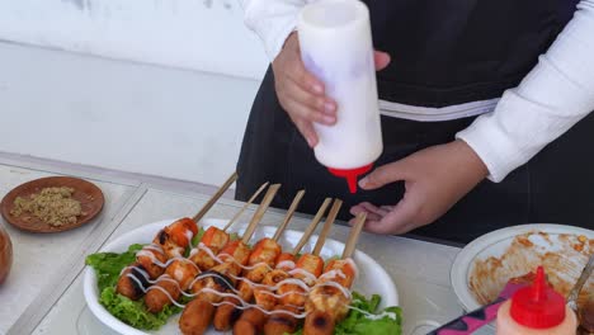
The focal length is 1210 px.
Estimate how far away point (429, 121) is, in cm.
152.1
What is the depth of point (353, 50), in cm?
114.8
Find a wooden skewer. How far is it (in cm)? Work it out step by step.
Location: (260, 212)
Opposite edges: (243, 241), (277, 184)
Apparent size = √((277 - 243)² + (241 - 184)²) = 66 px
True size ≈ 8.0 cm
Distance = focal length × true size / apparent size = 1210 × 8.0 / 66 = 146.7 cm
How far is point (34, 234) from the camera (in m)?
1.478
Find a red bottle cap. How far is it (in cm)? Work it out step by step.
Location: (538, 305)
Opposite edges: (512, 297), (564, 312)
Apparent size = √((564 - 512)² + (312 - 297)²) = 54 px
True size ≈ 4.6 cm
Distance = focal length × true size / apparent size = 1210 × 4.6 / 54 = 103.1 cm
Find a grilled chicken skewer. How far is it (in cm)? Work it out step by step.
Location: (183, 269)
Opposite edges: (146, 305), (267, 184)
Apparent size = √((267 - 146)² + (305 - 184)²) = 171 px
True size ≈ 19.4 cm
Distance = focal length × true size / apparent size = 1210 × 19.4 / 171 = 137.3 cm
